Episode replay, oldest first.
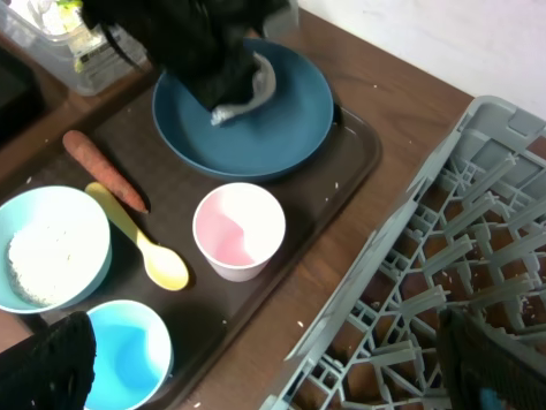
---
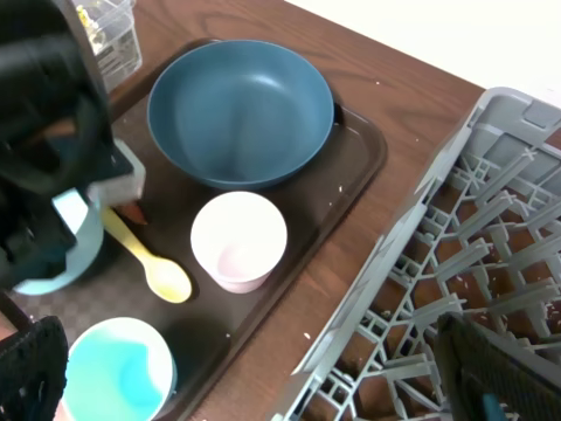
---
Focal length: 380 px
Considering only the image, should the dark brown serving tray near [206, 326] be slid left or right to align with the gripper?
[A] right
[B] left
[A] right
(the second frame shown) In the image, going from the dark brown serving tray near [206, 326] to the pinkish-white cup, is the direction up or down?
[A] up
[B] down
[A] up
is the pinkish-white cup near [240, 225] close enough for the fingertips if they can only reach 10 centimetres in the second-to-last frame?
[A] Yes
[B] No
[B] No
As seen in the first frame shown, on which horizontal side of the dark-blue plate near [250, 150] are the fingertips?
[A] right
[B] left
[A] right
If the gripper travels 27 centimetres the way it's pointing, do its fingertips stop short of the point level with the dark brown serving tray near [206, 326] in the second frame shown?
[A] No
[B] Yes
[A] No
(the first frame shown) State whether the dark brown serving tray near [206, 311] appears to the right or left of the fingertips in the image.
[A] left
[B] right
[A] left
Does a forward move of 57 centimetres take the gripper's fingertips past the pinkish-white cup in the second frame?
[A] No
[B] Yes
[B] Yes
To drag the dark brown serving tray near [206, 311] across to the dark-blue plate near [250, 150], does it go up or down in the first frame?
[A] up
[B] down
[A] up
